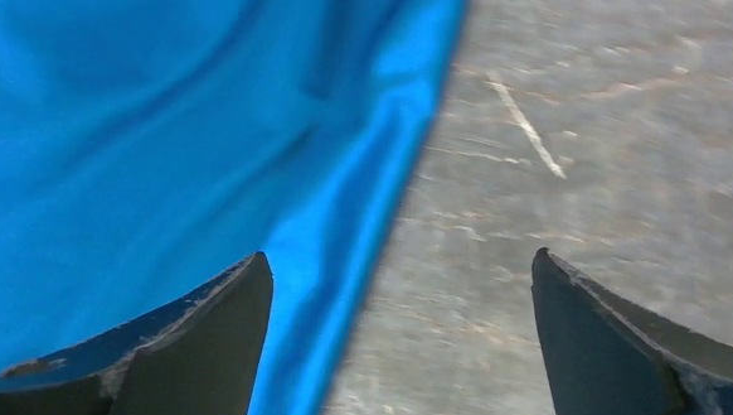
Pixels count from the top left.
The point at column 581, row 223 — depth? 286 mm.
Looking at this photo, what's the depth of the point at column 154, row 17? 325 mm.
What's the distance to the point at column 606, row 305 from the camera position? 101 mm.
